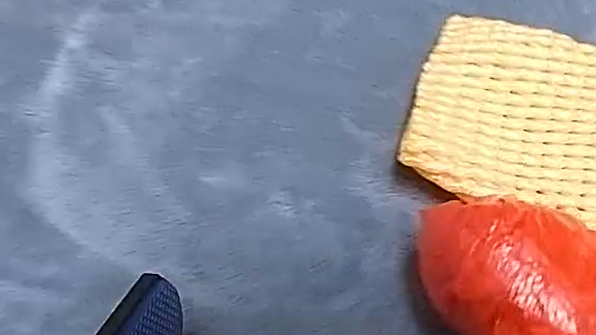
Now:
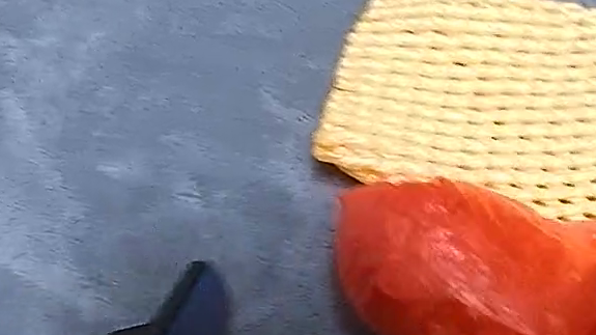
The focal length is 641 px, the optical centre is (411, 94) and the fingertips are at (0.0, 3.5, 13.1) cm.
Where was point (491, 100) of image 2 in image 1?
[541, 123]
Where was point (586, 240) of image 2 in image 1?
out of view
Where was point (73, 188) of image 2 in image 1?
[177, 195]
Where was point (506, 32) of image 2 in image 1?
[553, 69]
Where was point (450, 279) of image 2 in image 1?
[510, 284]
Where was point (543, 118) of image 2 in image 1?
[582, 141]
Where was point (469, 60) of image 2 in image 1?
[522, 90]
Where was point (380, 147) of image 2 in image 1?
[455, 156]
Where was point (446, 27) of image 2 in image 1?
[504, 62]
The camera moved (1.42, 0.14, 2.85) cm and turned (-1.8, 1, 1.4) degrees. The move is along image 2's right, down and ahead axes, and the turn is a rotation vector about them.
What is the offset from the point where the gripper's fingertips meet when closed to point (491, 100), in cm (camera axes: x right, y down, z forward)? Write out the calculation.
Match in image 1: (541, 123)
Lens distortion: small
With the camera's turn undone = (541, 123) rotated by (1.8, -1, -1.4) degrees = (530, 100)
Parallax in x = 530 − 491 = 39 px
Pixels from centre = 530 − 411 = 119 px
Depth = (focal length × move right − pixels from centre × move ahead) ÷ parallax = (641 × 1.42 − 119 × 2.85) ÷ 39 = (910.22 − 339.15) ÷ 39 = 571.07 ÷ 39 = 14.6 cm
Right of the camera = (x − centre x) × depth ÷ focal length = (491 − 411) × 14.6 ÷ 641 = 1.8 cm
Down from the camera = (y − centre y) × depth ÷ focal length = (100 − 94) × 14.6 ÷ 641 = 0.1 cm
From the fingertips = (right, down, depth) − fingertips = (1.8, 0.1, 14.6) − (0.0, 3.5, 13.1) = (1.8, -3.4, 1.5) cm
Would the fingertips close on that exact spot? no
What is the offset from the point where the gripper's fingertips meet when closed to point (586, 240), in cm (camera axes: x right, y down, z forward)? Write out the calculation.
Match in image 1: out of view, so can't triangulate
Depth by eye ≈ 11.3 cm
Right of the camera ≈ 3.2 cm
Down from the camera ≈ 2.7 cm
From the fingertips = (right, down, depth) − fingertips = (3.2, 2.7, 11.3) − (0.0, 3.5, 13.1) = (3.2, -0.8, -1.8) cm
Would the fingertips close on that exact spot? maybe
